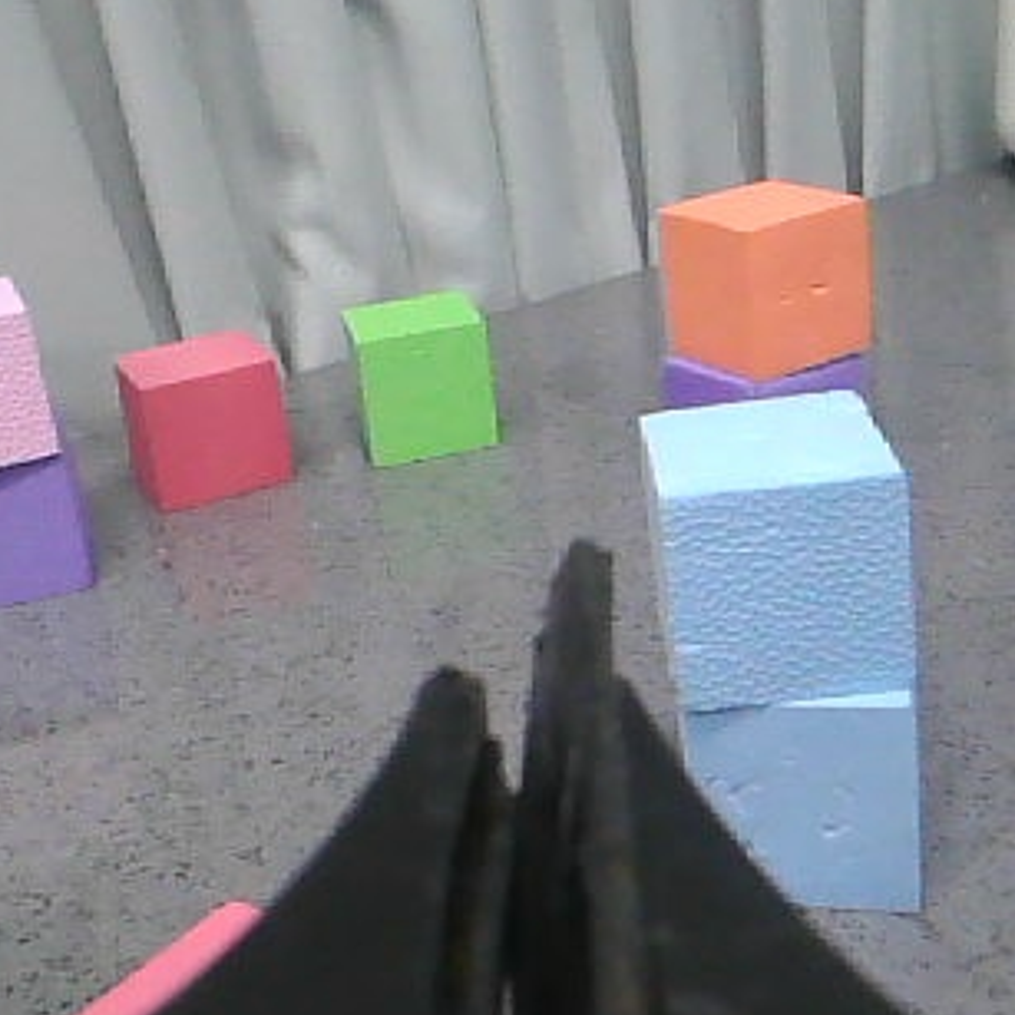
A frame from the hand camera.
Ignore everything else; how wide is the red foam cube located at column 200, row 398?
About 68 millimeters.
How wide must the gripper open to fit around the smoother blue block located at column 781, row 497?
About 60 millimeters.
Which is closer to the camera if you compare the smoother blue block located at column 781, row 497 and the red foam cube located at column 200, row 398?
The smoother blue block.
